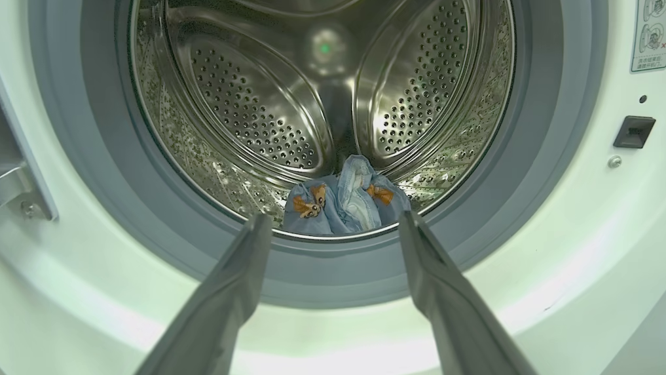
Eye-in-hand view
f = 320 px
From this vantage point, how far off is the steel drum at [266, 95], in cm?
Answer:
54.3 centimetres
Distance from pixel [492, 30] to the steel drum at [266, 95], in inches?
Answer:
14.6 inches
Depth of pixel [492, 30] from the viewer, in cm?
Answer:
45.7 centimetres
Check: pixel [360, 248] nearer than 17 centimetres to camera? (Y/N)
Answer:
N
